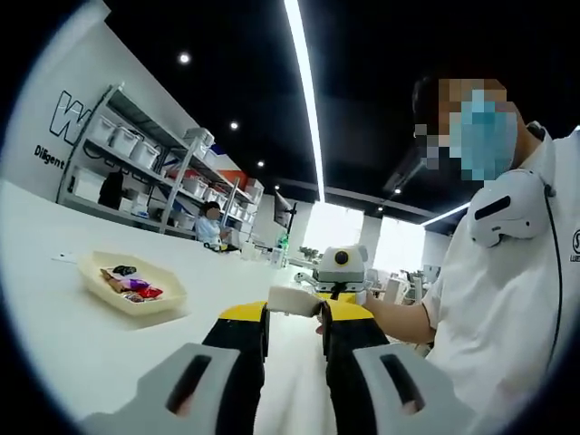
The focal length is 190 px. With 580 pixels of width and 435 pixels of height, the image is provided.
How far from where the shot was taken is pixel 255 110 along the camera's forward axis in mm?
2737

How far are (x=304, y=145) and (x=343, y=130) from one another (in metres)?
0.87

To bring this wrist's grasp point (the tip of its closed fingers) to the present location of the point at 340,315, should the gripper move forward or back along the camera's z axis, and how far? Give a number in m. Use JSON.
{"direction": "back", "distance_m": 0.040}

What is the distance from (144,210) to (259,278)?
2046 mm

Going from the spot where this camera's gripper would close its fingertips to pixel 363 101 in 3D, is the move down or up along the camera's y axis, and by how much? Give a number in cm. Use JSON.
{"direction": "up", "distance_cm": 162.6}

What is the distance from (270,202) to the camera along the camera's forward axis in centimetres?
590.8

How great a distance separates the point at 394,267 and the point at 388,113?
15.494 ft

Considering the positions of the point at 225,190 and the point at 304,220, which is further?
the point at 304,220

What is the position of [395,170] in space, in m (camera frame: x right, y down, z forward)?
(2.125, -0.983, 3.529)

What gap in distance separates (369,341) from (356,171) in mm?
4404

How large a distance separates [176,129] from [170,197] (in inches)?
49.48

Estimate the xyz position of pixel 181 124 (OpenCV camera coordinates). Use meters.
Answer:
(-1.860, -1.540, 2.493)

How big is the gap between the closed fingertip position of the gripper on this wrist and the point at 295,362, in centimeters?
17.9

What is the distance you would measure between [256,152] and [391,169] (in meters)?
3.02

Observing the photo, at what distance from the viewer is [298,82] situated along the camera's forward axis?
203.0cm

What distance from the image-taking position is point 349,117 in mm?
2533

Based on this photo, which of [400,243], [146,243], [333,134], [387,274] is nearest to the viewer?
[146,243]

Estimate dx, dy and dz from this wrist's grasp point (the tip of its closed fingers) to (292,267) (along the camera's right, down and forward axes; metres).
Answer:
(-0.014, 0.385, 1.505)

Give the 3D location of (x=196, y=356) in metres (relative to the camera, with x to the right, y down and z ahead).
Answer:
(-0.035, 0.050, 0.048)

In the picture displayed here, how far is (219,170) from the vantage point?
3953mm

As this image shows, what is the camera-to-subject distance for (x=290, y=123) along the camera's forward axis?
2965 millimetres

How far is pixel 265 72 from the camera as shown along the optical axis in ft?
6.37

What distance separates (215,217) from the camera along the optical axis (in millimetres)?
2296

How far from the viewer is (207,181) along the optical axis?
3.49 meters

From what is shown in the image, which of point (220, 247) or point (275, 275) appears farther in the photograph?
point (220, 247)

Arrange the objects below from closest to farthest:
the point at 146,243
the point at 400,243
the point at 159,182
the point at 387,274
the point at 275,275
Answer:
the point at 146,243
the point at 275,275
the point at 159,182
the point at 387,274
the point at 400,243

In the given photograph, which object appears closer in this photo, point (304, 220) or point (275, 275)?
point (275, 275)
